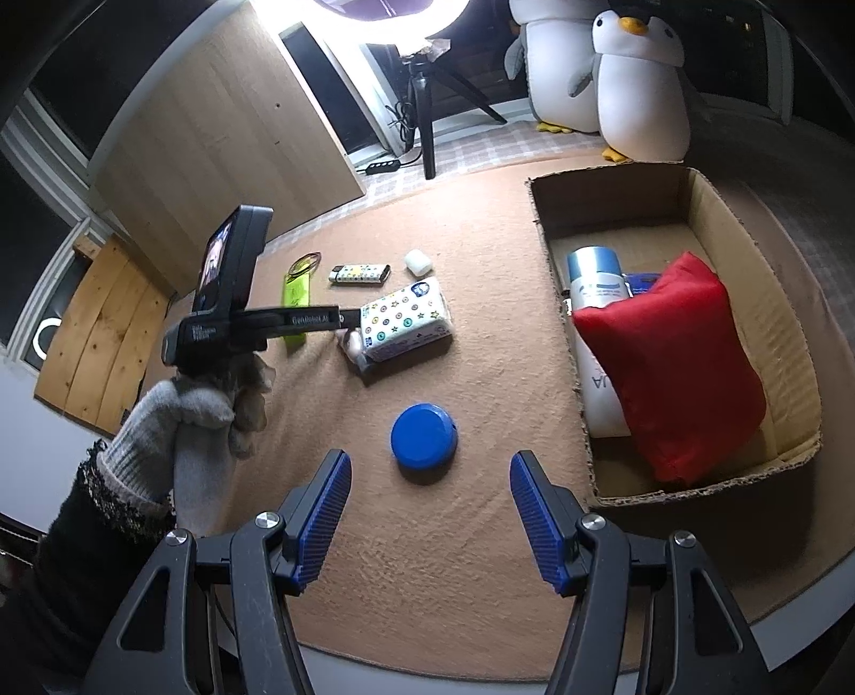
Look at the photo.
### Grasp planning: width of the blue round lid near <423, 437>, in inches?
2.0 in.

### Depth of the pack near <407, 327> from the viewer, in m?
0.265 m.

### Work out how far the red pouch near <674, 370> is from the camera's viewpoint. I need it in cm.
13.5 cm.

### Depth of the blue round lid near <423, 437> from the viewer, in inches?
9.2 in.

